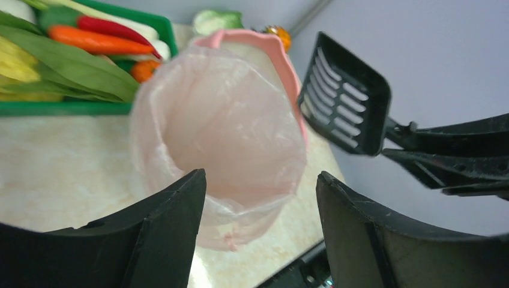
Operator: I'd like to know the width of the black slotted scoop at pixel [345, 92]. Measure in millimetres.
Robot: 105 mm
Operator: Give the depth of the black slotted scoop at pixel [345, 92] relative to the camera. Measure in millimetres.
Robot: 277 mm
